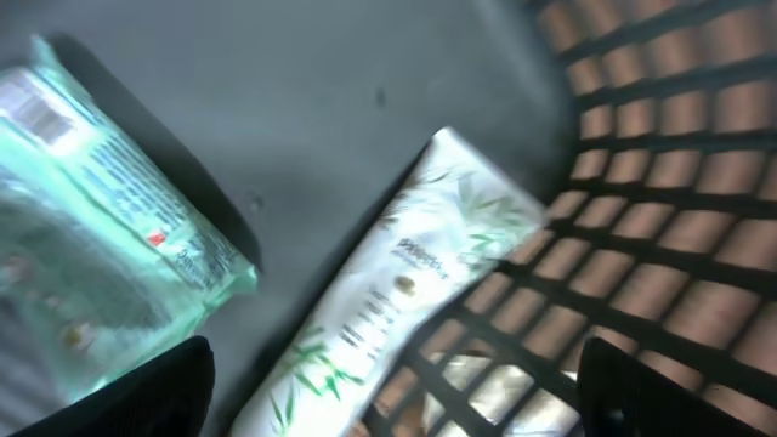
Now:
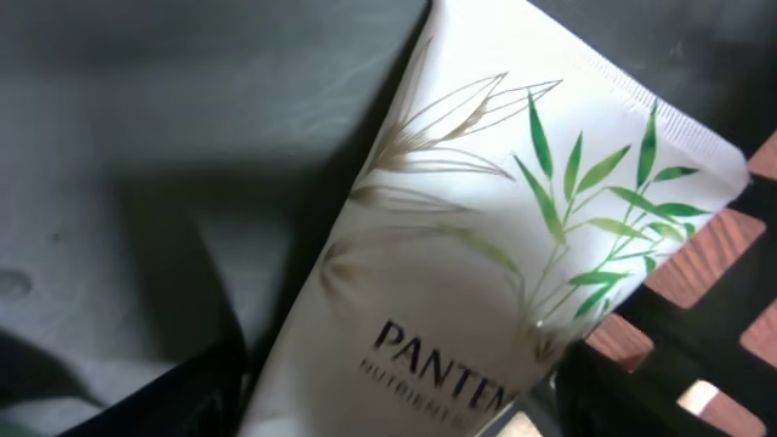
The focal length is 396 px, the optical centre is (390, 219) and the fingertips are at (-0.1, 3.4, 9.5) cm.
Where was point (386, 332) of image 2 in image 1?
[402, 241]
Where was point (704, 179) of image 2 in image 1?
[528, 214]
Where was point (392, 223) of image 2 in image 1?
[410, 206]
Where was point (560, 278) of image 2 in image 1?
[468, 234]
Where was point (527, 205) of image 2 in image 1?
[457, 209]
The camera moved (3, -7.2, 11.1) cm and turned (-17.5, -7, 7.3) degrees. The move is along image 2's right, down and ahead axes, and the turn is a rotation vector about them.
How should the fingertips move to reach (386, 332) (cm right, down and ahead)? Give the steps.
In image 1: (402, 241)
Lens distortion: small
Without the rotation = (402, 241) rotated by (17.5, 7, -7.3) degrees = (447, 113)
Shift in y = 113 − 332 = -219 px
Pixels from centre = 113 − 219 = -106 px
Depth = (focal length × move down − pixels from centre × move ahead) / shift = (396 × (-7.2) − (-106) × 11.1) / (-219) = (-2851.2 − (-1176.6)) / (-219) = -1674.6 / (-219) = 7.6 cm
Right of the camera = (x − centre x) × depth / focal length = (386 − 390) × 7.6 / 396 = -0.1 cm
Down from the camera = (y − centre y) × depth / focal length = (332 − 219) × 7.6 / 396 = 2.2 cm
From the fingertips = (right, down, depth) − fingertips = (-0.1, 2.2, 7.6) − (-0.1, 3.4, 9.5) = (0.0, -1.2, -1.9) cm
Would closing now pinch that exact spot? no
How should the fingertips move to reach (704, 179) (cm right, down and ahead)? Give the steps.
In image 1: (528, 214)
Lens distortion: small
Without the rotation = (528, 214) rotated by (17.5, 7, -7.3) degrees = (586, 61)
Shift in x = 586 − 704 = -118 px
Pixels from centre = 586 − 390 = 196 px
Depth = (focal length × move right − pixels from centre × move ahead) / shift = (396 × 3 − 196 × 11.1) / (-118) = (1188 − 2175.6) / (-118) = -987.6 / (-118) = 8.4 cm
Right of the camera ≈ 6.8 cm
Down from the camera ≈ -0.9 cm
From the fingertips = (right, down, depth) − fingertips = (6.8, -0.9, 8.4) − (-0.1, 3.4, 9.5) = (6.9, -4.3, -1.1) cm
Would closing now pinch that exact spot? no
